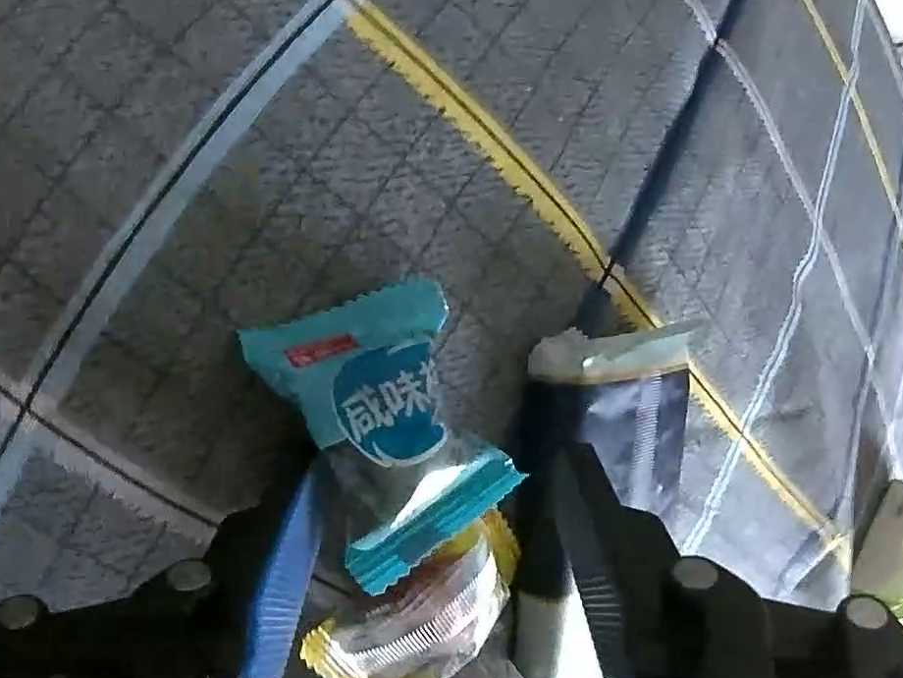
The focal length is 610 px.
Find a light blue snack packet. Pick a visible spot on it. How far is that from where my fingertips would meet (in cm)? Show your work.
Where the fingertips would meet: pixel (443, 462), depth ≈ 13.1 cm
Light blue snack packet: pixel (356, 367), depth ≈ 11.8 cm
Ahead = object depth - fingertip depth = 11.8 - 13.1 = -1.3 cm
Right of the fingertips ≈ -1.7 cm
Down from the fingertips ≈ -2.3 cm
Total distance = √(ahead² + right² + down²) = √((-1.3)² + (-1.7)² + (-2.3)²) = 3.1 cm
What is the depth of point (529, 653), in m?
0.147
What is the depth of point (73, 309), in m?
0.099
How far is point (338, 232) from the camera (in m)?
0.127
